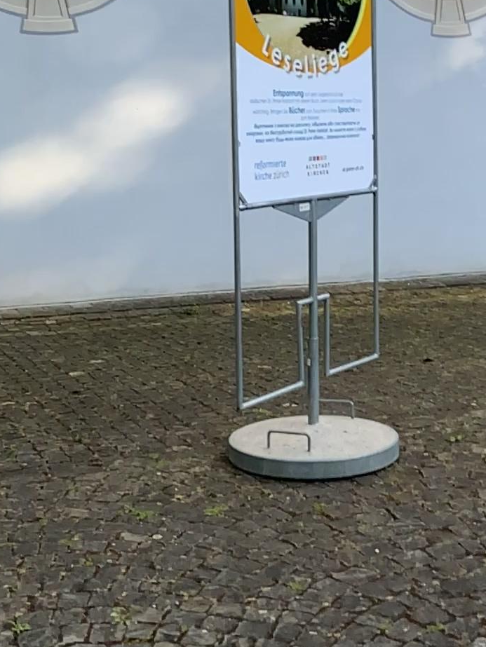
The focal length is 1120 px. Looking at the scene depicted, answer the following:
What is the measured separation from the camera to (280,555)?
3.28 meters

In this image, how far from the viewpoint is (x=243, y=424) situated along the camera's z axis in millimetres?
4457

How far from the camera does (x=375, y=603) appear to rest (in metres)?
2.95

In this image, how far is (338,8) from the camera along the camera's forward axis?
421 cm

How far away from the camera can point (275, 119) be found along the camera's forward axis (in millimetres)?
3920

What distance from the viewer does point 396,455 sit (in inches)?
162

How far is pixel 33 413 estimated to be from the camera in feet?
15.9

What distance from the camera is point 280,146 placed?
3.96m

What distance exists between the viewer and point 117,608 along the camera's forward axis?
2955 mm
